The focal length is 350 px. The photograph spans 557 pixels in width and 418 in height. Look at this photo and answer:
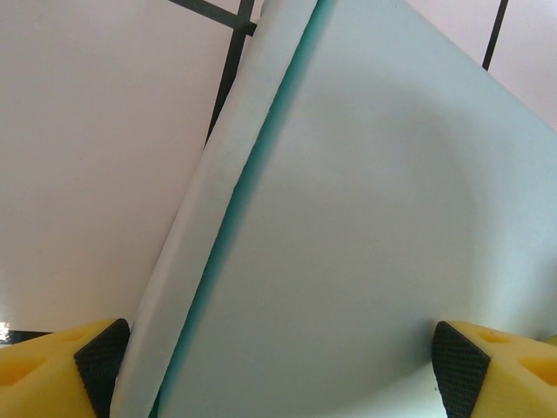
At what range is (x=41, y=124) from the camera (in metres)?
0.086

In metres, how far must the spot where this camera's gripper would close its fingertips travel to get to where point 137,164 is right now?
0.062

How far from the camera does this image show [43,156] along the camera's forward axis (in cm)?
8.7

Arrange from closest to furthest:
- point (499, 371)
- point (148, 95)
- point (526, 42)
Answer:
point (499, 371), point (148, 95), point (526, 42)

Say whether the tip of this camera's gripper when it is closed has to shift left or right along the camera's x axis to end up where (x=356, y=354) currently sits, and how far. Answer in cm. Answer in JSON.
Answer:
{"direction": "right", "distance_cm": 1.8}

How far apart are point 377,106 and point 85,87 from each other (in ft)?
0.240

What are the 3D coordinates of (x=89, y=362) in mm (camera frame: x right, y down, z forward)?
(-42, 34, 76)

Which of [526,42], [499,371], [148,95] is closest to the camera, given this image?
[499,371]

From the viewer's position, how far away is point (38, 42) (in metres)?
0.083

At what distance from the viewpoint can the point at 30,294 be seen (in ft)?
0.298

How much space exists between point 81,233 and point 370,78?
3.29 inches

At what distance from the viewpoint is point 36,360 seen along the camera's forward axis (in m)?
0.071

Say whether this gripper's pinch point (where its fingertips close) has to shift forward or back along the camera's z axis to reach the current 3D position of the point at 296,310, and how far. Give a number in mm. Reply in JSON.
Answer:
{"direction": "back", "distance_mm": 19}

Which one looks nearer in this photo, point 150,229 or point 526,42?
point 150,229

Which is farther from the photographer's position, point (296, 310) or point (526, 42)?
point (526, 42)

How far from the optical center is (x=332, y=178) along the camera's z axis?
2.88 inches

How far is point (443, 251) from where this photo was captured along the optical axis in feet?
0.290

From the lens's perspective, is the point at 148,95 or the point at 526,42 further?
the point at 526,42

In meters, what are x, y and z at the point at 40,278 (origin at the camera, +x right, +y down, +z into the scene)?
(-0.063, 0.018, 0.091)

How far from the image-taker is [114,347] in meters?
0.086

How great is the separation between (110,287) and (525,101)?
18.1cm

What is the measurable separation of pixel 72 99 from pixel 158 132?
22 mm

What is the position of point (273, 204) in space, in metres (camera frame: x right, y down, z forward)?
(-0.001, -0.001, 0.069)

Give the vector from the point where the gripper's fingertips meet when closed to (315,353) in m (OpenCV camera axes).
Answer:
(0.007, -0.001, -0.015)

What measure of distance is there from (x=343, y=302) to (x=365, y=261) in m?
0.011

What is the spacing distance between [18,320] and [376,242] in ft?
0.312

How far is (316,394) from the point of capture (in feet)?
0.271
